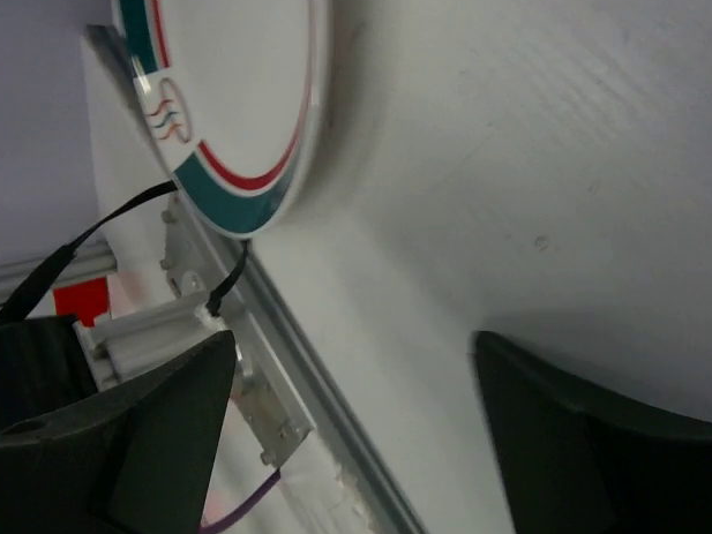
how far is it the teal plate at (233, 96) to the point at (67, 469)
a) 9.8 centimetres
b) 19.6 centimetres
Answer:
b
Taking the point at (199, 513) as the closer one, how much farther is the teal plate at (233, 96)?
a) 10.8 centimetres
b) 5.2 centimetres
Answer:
a
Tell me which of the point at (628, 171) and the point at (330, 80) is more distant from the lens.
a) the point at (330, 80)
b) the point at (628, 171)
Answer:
a
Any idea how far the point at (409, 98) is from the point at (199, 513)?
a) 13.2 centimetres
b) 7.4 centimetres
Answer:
a
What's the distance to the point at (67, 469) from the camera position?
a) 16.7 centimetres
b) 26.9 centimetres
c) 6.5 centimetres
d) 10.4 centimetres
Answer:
c
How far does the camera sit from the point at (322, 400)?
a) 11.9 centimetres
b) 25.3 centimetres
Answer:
b
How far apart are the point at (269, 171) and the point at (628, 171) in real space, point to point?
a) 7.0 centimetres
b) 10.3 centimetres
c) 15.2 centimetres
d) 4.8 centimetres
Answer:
c
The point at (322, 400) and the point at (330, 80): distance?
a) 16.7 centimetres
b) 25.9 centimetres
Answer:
a
